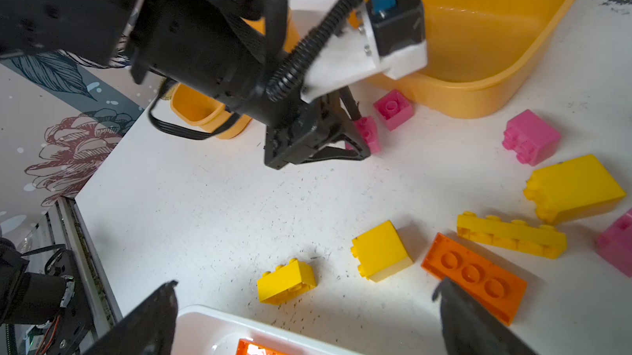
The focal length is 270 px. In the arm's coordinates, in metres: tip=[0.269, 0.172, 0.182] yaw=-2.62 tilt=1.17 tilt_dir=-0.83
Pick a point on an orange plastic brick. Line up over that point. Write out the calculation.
Orange plastic brick: pixel (492, 284)
Going straight down, the gripper lands at: (400, 329)
Error right in the picture ≈ 0.074 m
Error up in the picture ≈ 0.023 m
Picture right, in the arm's axes = (cos(yaw), sin(yaw)) = (cos(-2.62), sin(-2.62)) = (-0.867, -0.498)
Picture up, in the arm's axes = (-sin(yaw), cos(yaw)) = (0.498, -0.867)
Move = error right × picture right + error up × picture up = 0.074 × (-0.867, -0.498) + 0.023 × (0.498, -0.867) = (-0.053, -0.057) m
Target = tip + move = (0.269, 0.172) + (-0.053, -0.057) = (0.216, 0.115) m
Distance to move = √((-0.053)² + (-0.057)²) = 0.078 m
Lined up before the move (within 0.02 m)? 0.078 ≥ 0.02, so no
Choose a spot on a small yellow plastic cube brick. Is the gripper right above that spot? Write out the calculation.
Small yellow plastic cube brick: pixel (379, 250)
Going straight down, the gripper lands at: (400, 329)
Error right in the picture ≈ -0.001 m
Error up in the picture ≈ 0.051 m
Picture right, in the arm's axes = (cos(yaw), sin(yaw)) = (cos(-2.62), sin(-2.62)) = (-0.867, -0.498)
Picture up, in the arm's axes = (-sin(yaw), cos(yaw)) = (0.498, -0.867)
Move = error right × picture right + error up × picture up = -0.001 × (-0.867, -0.498) + 0.051 × (0.498, -0.867) = (0.026, -0.044) m
Target = tip + move = (0.269, 0.172) + (0.026, -0.044) = (0.295, 0.128) m
Distance to move = √(0.026² + (-0.044)²) = 0.051 m
Lined up (within 0.02 m)? 0.051 ≥ 0.02, so no
